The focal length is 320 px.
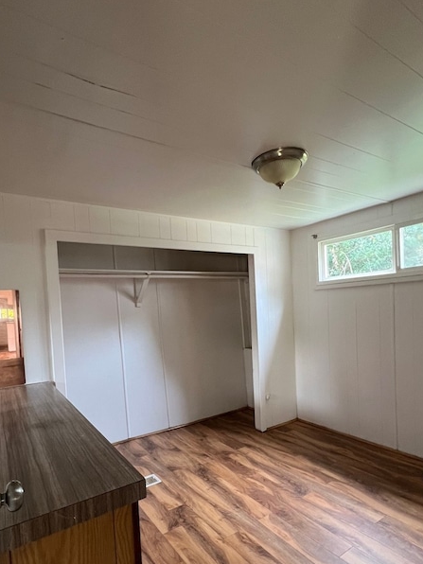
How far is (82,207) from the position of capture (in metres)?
2.59

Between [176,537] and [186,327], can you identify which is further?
[186,327]

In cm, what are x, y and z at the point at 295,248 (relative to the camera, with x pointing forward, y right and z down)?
(400, 98, -35)

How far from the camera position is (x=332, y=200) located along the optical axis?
2.92 metres

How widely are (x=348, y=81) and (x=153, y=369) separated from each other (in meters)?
3.11

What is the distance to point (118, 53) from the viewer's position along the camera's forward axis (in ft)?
3.73

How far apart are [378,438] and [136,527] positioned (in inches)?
123

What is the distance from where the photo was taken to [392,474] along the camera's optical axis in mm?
2580

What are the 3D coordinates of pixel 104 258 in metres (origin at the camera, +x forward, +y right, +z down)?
(3.34, -1.11, -0.21)

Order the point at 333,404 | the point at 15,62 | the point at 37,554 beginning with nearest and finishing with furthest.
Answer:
1. the point at 37,554
2. the point at 15,62
3. the point at 333,404

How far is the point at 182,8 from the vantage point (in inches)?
39.6

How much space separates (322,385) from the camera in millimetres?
3645

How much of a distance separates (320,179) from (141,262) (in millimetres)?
2017

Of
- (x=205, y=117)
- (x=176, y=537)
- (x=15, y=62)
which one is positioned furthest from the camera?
(x=176, y=537)

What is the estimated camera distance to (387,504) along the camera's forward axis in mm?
2190

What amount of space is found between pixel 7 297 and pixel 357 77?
2273 mm

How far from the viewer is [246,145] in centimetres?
181

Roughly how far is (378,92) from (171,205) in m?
1.67

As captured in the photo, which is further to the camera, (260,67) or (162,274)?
(162,274)

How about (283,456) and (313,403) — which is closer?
(283,456)

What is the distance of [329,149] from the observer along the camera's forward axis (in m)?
1.94

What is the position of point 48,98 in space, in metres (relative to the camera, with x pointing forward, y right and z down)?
(1.32, -0.63, -0.69)

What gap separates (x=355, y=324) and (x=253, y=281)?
44.7 inches
